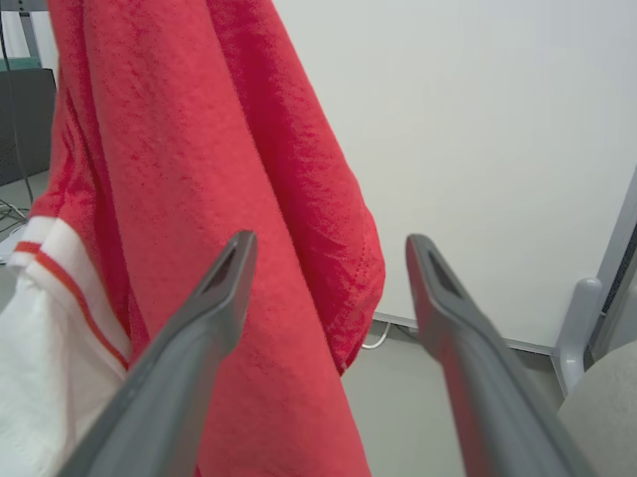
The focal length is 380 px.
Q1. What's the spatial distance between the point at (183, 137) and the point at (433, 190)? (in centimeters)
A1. ~58.0 centimeters.

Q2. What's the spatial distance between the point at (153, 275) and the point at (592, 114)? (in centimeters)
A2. ~62.1 centimeters.

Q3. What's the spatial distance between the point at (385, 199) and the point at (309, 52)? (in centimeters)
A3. ~28.0 centimeters.

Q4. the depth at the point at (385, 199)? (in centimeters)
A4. ~67.8 centimeters.

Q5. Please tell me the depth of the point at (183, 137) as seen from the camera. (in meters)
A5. ~0.114 meters.

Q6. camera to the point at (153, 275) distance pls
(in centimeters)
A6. ~12.9 centimeters.

